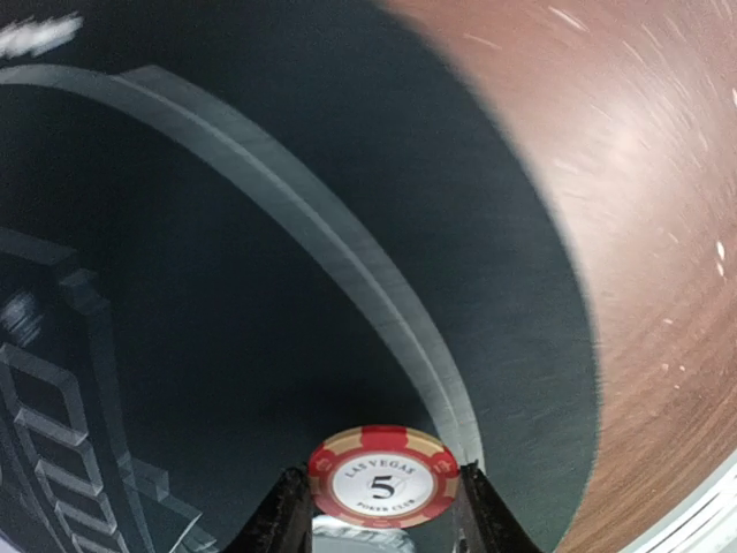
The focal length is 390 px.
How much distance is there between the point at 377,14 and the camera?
2.92 inches

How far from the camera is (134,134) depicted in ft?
0.268

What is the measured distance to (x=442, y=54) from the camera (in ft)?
0.256

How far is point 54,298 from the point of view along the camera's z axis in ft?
0.319

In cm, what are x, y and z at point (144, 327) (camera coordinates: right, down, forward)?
(-7.0, 1.2, 10.1)

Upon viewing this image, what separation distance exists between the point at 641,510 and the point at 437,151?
19.9cm

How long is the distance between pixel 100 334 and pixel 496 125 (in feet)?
0.428

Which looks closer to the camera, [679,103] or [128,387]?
[679,103]

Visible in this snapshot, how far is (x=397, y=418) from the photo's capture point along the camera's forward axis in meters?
0.112

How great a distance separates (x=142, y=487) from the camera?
0.128 meters

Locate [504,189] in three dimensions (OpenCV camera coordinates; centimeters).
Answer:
(3.1, -2.4, 8.9)

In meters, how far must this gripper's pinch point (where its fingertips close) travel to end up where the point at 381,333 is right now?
0.041

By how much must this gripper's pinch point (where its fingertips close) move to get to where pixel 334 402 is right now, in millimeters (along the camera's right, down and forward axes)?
(-14, -19, 16)

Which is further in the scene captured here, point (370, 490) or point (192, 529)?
point (192, 529)

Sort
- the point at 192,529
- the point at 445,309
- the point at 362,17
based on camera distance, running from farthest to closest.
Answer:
1. the point at 192,529
2. the point at 445,309
3. the point at 362,17

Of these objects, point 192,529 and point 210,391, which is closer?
point 210,391

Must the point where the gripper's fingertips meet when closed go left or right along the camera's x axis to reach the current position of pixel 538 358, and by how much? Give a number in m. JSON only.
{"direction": "right", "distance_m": 0.046}

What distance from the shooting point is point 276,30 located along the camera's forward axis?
2.95 inches

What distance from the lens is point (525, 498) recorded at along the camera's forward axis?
12.9 centimetres

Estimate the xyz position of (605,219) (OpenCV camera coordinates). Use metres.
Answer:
(0.062, -0.019, 0.094)

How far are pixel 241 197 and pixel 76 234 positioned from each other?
0.057 meters

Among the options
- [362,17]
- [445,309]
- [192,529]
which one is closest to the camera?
[362,17]

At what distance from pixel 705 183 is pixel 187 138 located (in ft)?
0.491

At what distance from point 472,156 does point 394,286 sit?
37 millimetres

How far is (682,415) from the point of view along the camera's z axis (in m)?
0.122

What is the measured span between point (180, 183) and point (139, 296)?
36mm

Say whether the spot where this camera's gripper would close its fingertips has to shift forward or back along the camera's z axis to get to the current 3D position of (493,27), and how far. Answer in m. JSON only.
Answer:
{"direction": "back", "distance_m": 0.017}
